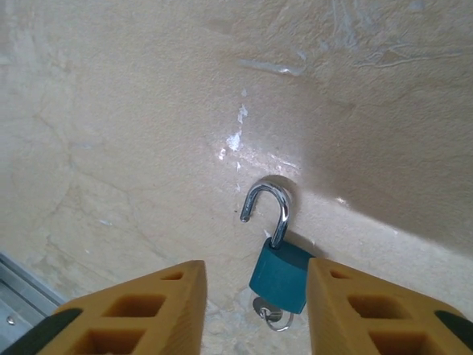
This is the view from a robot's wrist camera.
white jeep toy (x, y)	white jeep toy not found
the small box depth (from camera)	no small box visible
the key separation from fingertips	6 cm
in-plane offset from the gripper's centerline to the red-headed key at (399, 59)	red-headed key not found
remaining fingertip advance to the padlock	2 cm
